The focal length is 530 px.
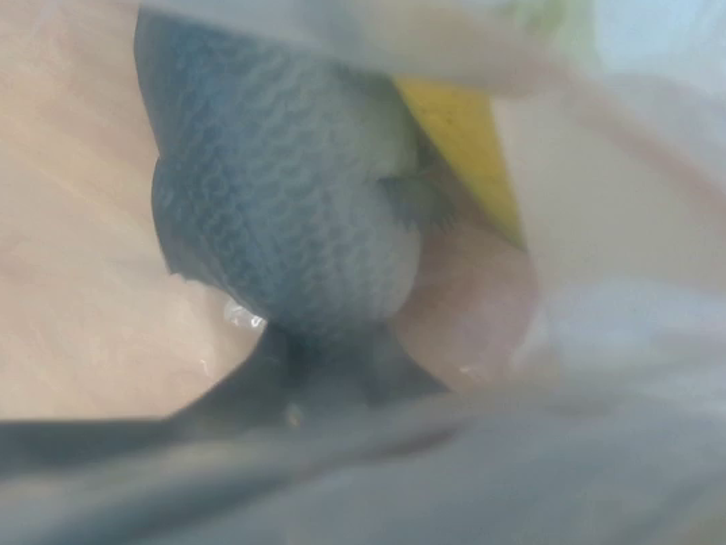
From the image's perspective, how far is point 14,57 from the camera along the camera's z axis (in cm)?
14.6

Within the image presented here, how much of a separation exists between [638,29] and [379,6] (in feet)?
0.225

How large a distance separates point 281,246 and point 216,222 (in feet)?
0.050

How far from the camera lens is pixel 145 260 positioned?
152 mm

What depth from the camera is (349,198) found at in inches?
4.37

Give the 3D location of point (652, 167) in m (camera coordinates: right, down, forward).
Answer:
(0.078, -0.028, 0.143)

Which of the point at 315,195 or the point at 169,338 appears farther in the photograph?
the point at 169,338

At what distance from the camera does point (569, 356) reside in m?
0.151

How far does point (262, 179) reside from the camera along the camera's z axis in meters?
0.107

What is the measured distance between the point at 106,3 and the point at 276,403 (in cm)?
12.7

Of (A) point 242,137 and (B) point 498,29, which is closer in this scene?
(A) point 242,137

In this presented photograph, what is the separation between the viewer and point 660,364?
5.91 inches

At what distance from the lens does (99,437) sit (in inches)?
1.34

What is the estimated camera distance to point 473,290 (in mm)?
149

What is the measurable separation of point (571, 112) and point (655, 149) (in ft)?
0.080

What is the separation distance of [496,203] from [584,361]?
0.171 ft

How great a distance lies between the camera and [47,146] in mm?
149

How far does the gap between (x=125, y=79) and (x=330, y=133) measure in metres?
0.077

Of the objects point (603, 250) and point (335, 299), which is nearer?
point (335, 299)

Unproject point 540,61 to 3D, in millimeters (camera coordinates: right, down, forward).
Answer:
(47, -56, 140)

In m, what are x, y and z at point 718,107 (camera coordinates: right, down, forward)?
(0.094, -0.044, 0.141)
